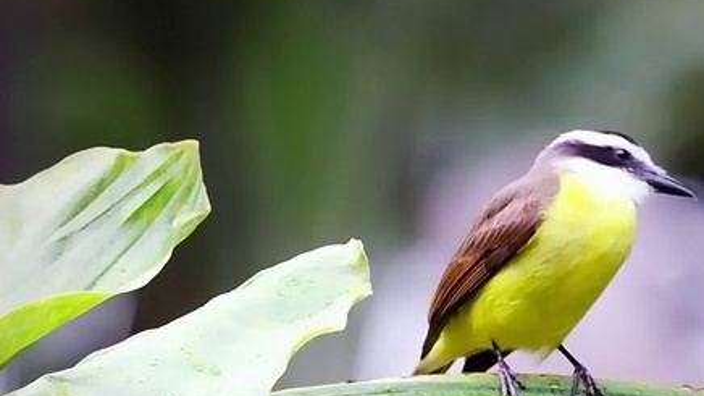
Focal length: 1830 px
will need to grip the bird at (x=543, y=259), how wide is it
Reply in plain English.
6.2 cm
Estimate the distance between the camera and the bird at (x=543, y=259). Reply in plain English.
Maybe 78.1 cm.
